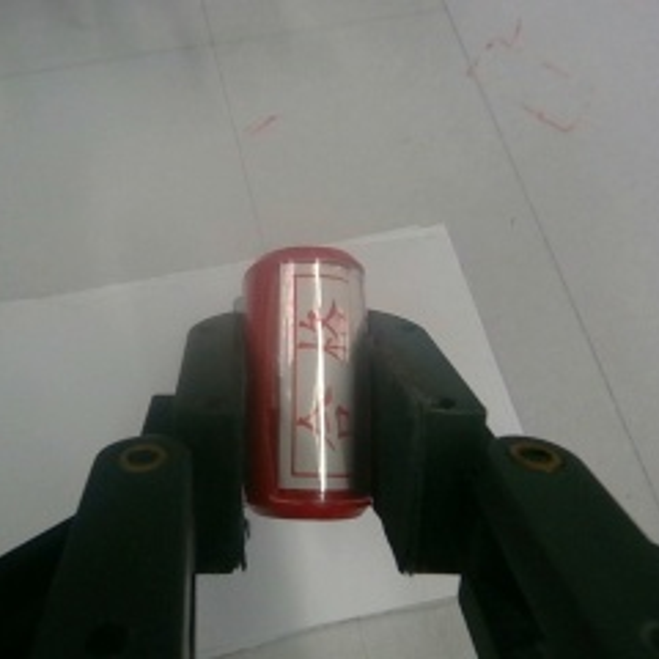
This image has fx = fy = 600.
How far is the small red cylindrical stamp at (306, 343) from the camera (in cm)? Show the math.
Real span: about 4.3 cm
Edge pixels: (305, 248), (309, 517)
Apparent span = sqrt((309 - 305)^2 + (517 - 248)^2) = 269 px
Depth = focal length * real span / apparent span = 600 * 4.3 / 269 = 9.6 cm
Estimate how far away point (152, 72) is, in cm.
21.6
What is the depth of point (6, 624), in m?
0.061
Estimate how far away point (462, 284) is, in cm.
18.7
